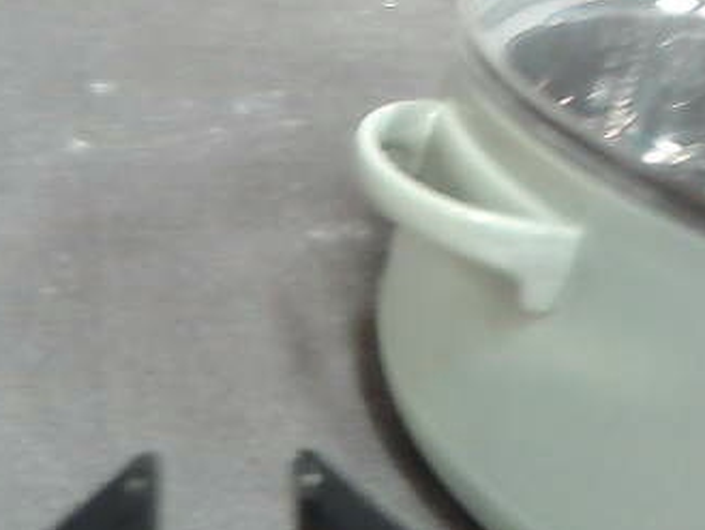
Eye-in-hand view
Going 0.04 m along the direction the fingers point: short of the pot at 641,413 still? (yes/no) Yes.
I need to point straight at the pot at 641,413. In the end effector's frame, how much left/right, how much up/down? Right 0.097 m and down 0.036 m.
